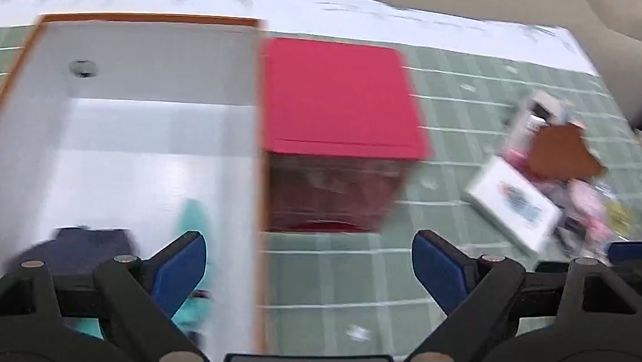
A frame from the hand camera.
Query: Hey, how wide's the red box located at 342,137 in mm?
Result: 116
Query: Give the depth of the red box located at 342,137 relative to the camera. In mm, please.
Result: 293
